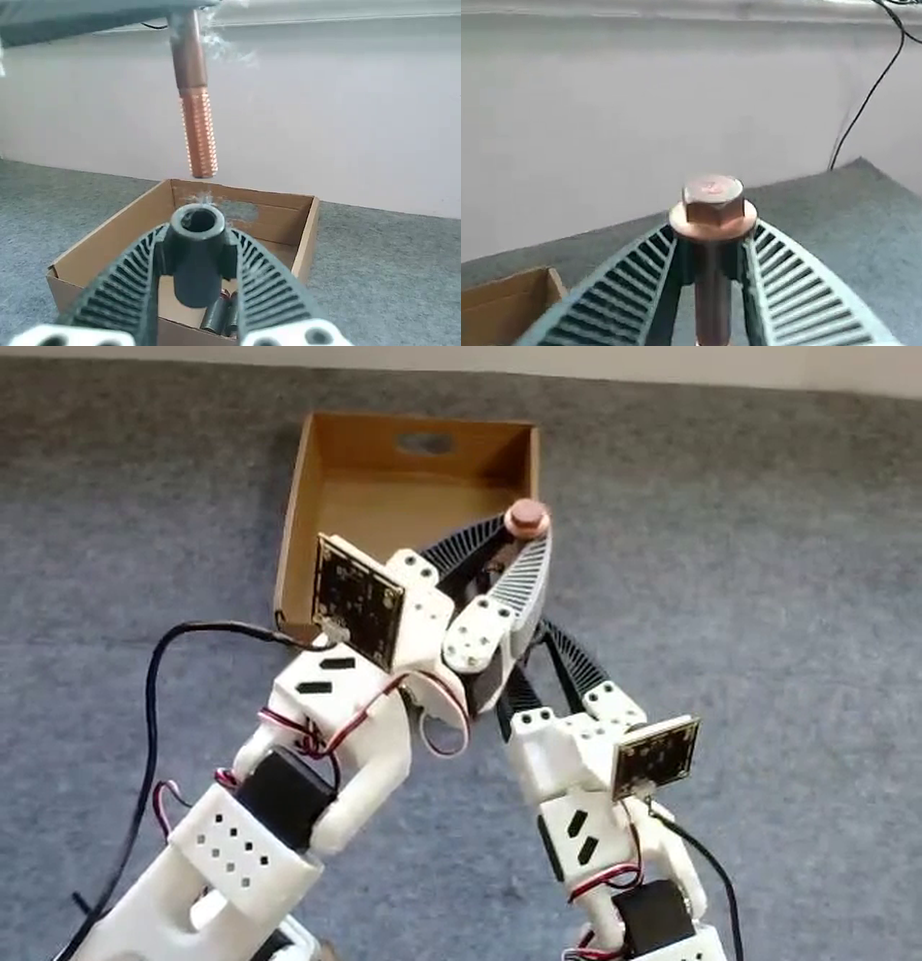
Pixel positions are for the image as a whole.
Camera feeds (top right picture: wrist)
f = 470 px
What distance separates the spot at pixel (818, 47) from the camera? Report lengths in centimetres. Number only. 59.3
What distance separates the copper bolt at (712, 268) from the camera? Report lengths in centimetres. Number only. 11.7
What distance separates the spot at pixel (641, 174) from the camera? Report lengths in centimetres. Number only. 52.9
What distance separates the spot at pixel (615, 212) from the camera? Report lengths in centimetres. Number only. 52.9
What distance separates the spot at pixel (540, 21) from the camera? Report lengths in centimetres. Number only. 39.7
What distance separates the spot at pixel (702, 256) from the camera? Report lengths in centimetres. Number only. 11.5
